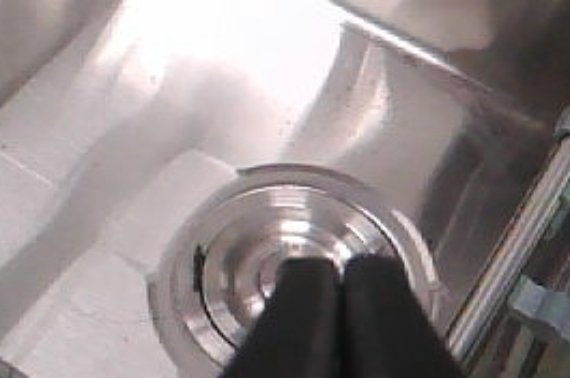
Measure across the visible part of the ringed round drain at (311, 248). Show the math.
Actual span ≈ 12.4 cm
Edge pixels: (163, 283), (411, 226)
Span in the image = √((411 − 163)² + (283 − 226)²) = 254 px
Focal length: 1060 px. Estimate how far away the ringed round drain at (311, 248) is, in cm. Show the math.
Distance = focal length × actual span / span in the image = 1060 × 12.4 / 254 = 51.7 cm
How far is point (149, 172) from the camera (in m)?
0.537
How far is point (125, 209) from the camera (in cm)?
52.1
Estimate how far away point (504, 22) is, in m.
0.560
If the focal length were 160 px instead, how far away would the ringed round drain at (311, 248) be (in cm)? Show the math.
Distance = focal length × actual span / span in the image = 160 × 12.4 / 254 = 7.8 cm
